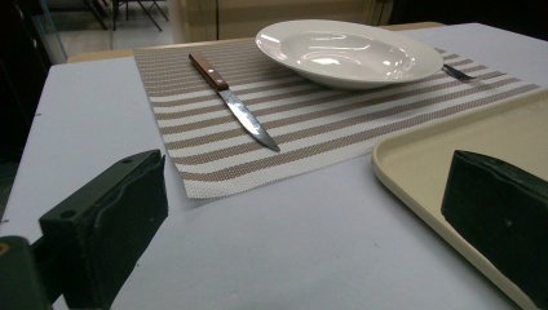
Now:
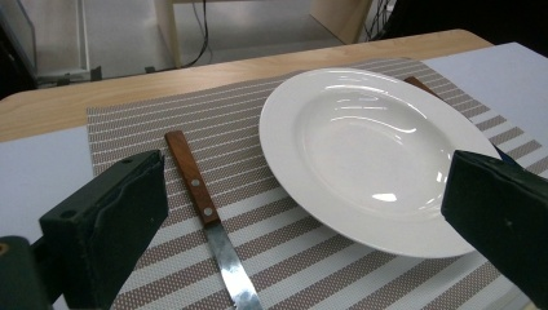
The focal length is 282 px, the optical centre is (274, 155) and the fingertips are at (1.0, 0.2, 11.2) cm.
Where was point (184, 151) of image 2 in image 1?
[202, 59]
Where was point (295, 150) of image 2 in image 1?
[283, 51]
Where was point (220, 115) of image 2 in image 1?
[229, 53]
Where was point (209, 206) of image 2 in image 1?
[220, 79]
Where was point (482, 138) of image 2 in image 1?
[434, 54]
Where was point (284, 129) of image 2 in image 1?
[275, 43]
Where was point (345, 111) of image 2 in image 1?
[322, 45]
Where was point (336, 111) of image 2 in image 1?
[315, 45]
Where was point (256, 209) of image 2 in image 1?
[257, 87]
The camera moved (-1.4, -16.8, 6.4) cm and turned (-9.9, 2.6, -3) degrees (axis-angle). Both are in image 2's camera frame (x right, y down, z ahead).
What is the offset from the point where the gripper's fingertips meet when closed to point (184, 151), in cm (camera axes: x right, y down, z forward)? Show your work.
Match in image 1: (202, 59)
Lens distortion: small
Without the rotation = (202, 59) rotated by (9.9, -2.6, 3) degrees = (189, -6)
Disparity in y = -6 - 151 = -157 px
Pixels from centre = -6 - 155 = -161 px
Depth = (focal length × move down - pixels from centre × move ahead) / disparity = (282 × (-16.8) - (-161) × 6.4) / (-157) = (-4737.6 - (-1030.4)) / (-157) = -3707.2 / (-157) = 23.6 cm
Right of the camera = (x - centre x) × depth / focal length = (184 - 274) × 23.6 / 282 = -7.5 cm
Down from the camera = (y - centre y) × depth / focal length = (151 - 155) × 23.6 / 282 = -0.3 cm
From the fingertips = (right, down, depth) - fingertips = (-7.5, -0.3, 23.6) - (1.0, 0.2, 11.2) = (-8.5, -0.5, 12.4) cm
Between the fingers? no
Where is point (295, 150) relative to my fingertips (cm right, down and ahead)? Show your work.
Match in image 1: (283, 51)
Lens distortion: small
Without the rotation = (283, 51) rotated by (9.9, -2.6, 3) degrees = (278, -8)
Disparity in y = -8 - 150 = -158 px
Pixels from centre = -8 - 155 = -163 px
Depth = (focal length × move down - pixels from centre × move ahead) / disparity = (282 × (-16.8) - (-163) × 6.4) / (-158) = (-4737.6 - (-1043.2)) / (-158) = -3694.4 / (-158) = 23.4 cm
Right of the camera = (x - centre x) × depth / focal length = (295 - 274) × 23.4 / 282 = 1.7 cm
Down from the camera = (y - centre y) × depth / focal length = (150 - 155) × 23.4 / 282 = -0.4 cm
From the fingertips = (right, down, depth) - fingertips = (1.7, -0.4, 23.4) - (1.0, 0.2, 11.2) = (0.7, -0.6, 12.2) cm
Between the fingers? no
